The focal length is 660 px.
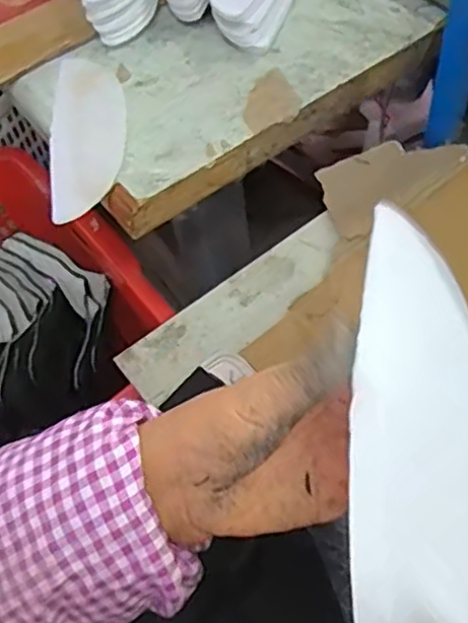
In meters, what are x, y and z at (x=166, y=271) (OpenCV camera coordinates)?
(-0.104, -0.064, 1.035)

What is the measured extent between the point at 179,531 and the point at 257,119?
428 mm

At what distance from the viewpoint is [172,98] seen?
25.59 inches

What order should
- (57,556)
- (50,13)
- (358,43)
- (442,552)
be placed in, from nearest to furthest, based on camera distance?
1. (442,552)
2. (57,556)
3. (358,43)
4. (50,13)

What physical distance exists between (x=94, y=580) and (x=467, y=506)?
6.43 inches

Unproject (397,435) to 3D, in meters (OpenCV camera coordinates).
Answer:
(0.066, 0.050, 0.263)

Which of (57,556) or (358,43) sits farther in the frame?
(358,43)

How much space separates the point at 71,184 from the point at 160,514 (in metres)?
0.37

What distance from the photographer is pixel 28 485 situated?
11.88 inches

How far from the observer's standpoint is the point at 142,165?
60.5 centimetres

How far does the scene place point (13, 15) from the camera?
0.76m

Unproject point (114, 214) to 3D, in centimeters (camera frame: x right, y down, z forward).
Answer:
(-10.9, -8.9, 60.4)

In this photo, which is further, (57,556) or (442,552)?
(57,556)

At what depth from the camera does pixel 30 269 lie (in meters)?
0.82

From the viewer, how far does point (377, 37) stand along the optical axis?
2.208ft

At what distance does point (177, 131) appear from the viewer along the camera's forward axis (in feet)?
2.04

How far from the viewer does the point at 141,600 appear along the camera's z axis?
30.9 cm

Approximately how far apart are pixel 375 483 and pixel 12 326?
62.2 centimetres

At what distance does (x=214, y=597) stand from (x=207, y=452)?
171 millimetres

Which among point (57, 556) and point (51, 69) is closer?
point (57, 556)

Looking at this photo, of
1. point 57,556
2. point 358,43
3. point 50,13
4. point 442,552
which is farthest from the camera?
point 50,13

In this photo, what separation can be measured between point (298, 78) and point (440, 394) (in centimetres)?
45.6

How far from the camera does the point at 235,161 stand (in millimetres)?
614
